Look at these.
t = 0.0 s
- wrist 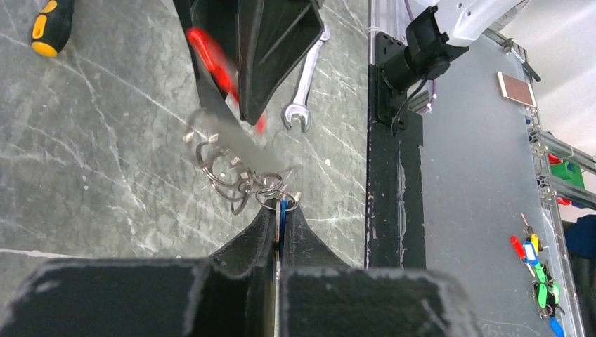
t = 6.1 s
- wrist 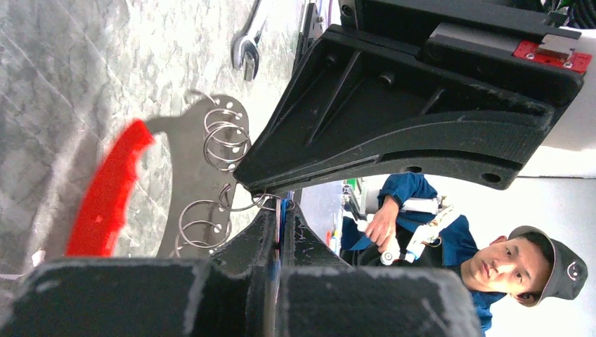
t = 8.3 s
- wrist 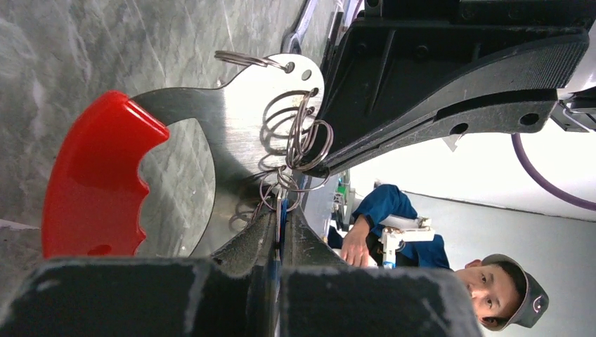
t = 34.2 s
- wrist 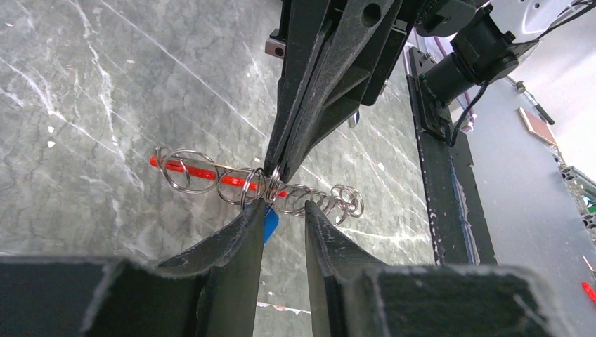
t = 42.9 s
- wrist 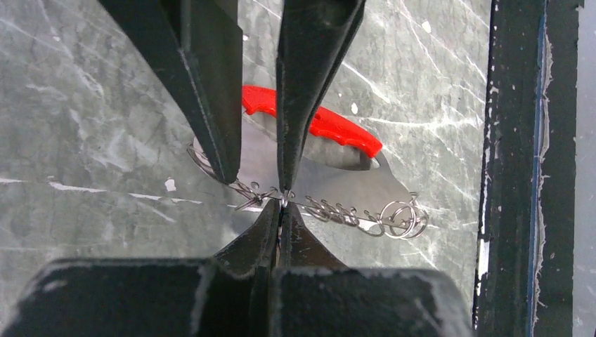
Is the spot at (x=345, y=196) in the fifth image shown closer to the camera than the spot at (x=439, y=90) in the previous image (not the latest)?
yes
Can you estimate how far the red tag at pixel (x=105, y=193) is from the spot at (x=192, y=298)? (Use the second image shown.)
~174 mm
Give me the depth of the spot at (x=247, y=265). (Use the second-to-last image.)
~97 mm
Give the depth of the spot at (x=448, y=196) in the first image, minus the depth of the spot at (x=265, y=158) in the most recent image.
367 mm
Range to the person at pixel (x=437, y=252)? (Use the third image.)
~1167 mm
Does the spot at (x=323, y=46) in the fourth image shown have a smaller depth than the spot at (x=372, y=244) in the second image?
yes
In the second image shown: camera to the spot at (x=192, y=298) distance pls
~32 mm
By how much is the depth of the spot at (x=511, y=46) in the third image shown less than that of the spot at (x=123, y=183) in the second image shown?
52 mm
